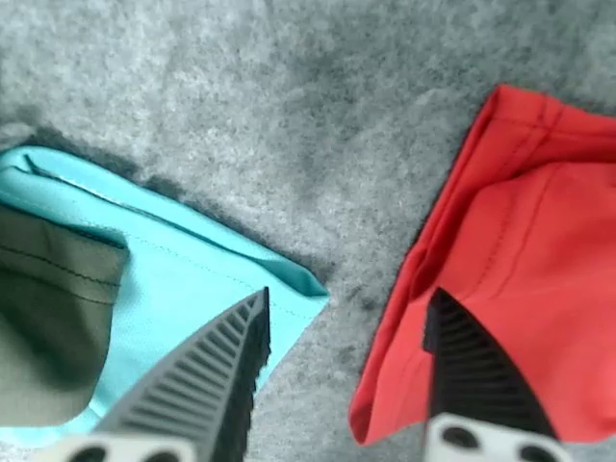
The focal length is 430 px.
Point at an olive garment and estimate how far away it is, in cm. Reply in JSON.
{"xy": [48, 308], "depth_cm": 13.1}
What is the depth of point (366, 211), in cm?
14.5
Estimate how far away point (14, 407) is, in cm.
12.6
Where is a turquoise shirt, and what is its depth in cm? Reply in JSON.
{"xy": [192, 278], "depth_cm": 15.0}
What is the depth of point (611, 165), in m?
0.13
